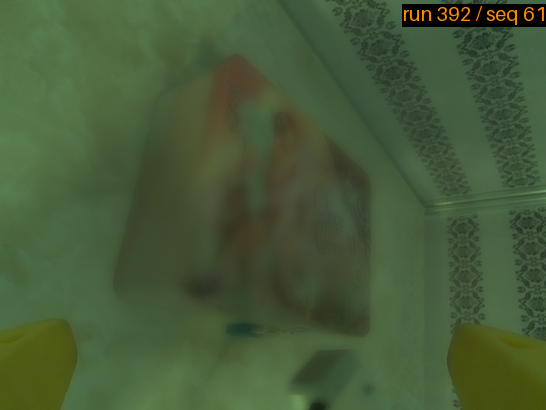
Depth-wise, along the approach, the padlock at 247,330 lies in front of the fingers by 172 mm.
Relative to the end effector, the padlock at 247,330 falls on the left.
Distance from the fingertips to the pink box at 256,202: 173 mm.
